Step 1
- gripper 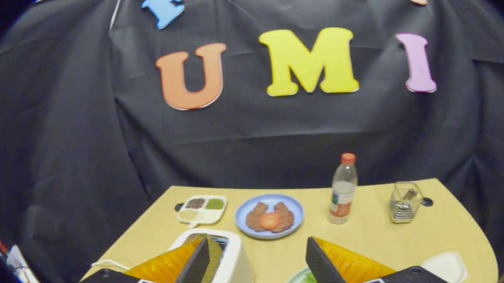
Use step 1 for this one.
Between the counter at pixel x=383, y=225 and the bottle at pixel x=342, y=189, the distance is 7.9 inches.
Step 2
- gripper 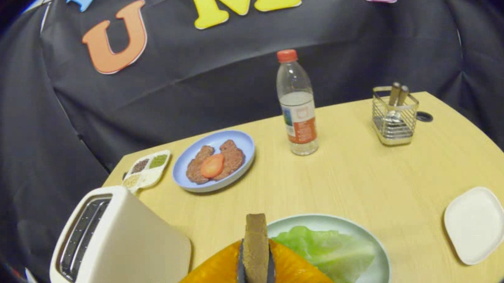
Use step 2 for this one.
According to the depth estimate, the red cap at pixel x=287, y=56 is 11.8 inches from the camera.
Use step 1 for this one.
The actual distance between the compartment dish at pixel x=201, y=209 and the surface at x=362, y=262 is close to 24.1 inches.
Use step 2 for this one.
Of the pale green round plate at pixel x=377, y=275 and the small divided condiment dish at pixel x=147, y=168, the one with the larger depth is the small divided condiment dish.
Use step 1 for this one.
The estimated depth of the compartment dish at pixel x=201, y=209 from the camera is 24.4 inches.
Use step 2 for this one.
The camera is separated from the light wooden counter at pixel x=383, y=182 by 10.9 inches.
